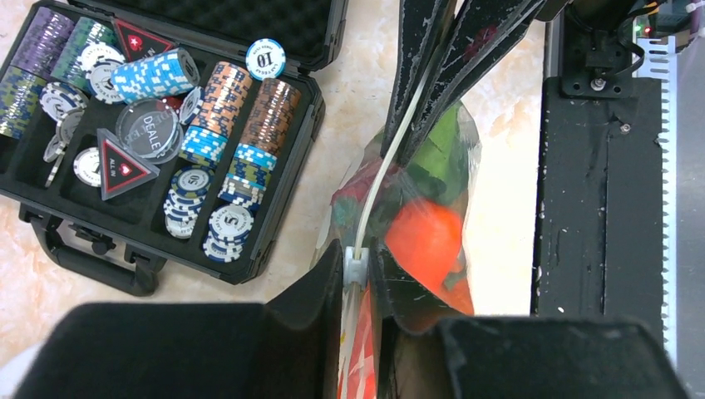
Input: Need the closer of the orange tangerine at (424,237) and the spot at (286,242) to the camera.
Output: The orange tangerine at (424,237).
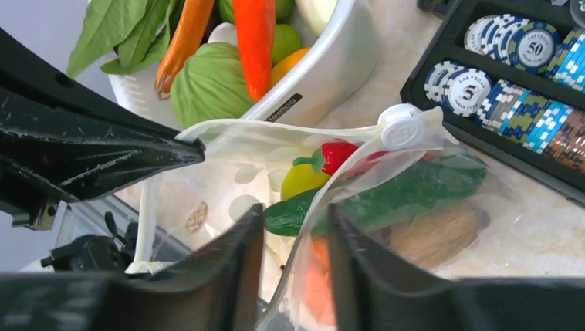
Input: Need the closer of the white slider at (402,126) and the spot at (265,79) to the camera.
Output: The white slider at (402,126).
